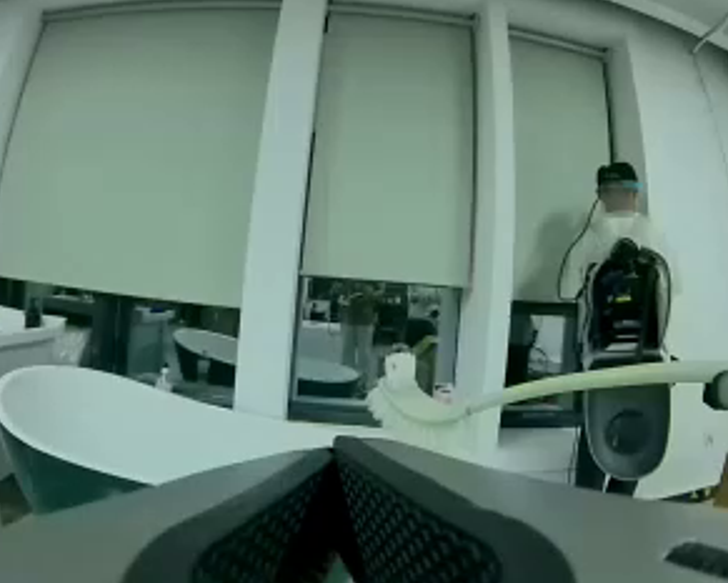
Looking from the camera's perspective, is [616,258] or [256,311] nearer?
[616,258]

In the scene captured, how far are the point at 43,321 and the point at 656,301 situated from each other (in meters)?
2.312

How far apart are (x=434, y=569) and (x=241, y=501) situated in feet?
0.145

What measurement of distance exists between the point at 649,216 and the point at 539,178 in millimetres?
579

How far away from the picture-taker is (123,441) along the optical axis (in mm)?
1255

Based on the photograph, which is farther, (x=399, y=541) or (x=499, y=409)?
(x=499, y=409)

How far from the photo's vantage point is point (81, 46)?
4.945 feet

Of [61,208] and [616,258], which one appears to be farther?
[61,208]

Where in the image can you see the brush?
(604,376)

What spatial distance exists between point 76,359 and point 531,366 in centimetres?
239.6

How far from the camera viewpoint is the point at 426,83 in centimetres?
166.9

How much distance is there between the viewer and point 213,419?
138.9cm

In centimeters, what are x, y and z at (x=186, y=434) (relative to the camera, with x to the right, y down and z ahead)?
(-68.6, 57.2, 136.1)

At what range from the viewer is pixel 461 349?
5.846 ft

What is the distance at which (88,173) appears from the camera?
152.7cm

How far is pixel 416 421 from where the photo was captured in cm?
35.8

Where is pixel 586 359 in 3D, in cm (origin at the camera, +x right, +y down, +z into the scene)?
(78.0, 24.8, 123.3)

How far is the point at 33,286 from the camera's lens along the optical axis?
167.8 cm
